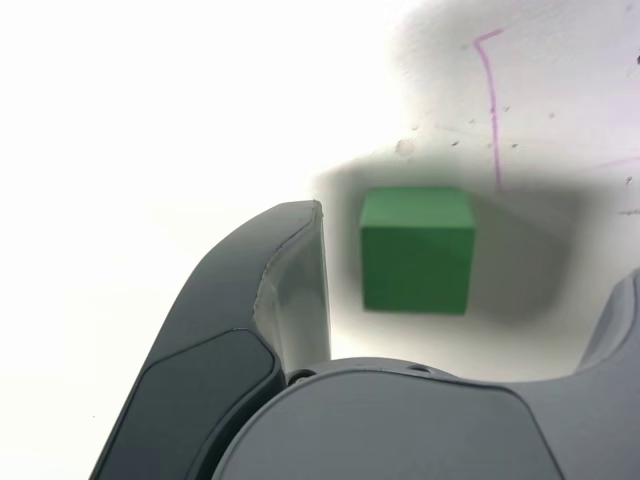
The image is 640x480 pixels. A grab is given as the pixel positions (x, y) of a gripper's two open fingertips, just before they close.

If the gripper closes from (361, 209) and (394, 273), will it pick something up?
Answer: No

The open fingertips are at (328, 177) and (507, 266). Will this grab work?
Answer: Yes

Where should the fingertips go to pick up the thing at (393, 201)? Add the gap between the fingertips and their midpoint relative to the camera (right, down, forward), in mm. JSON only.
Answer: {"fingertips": [[341, 233], [489, 238]], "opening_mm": 63, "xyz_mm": [42, -2, 171]}

